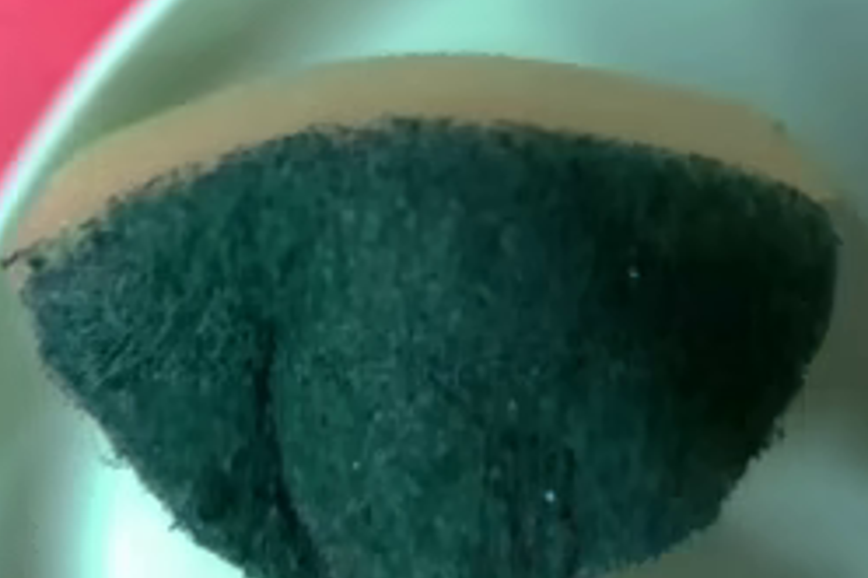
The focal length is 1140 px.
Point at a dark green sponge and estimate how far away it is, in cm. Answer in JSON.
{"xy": [432, 341], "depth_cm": 7.2}
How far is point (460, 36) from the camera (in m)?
0.114
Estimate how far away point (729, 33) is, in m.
0.116
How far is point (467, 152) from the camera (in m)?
0.072
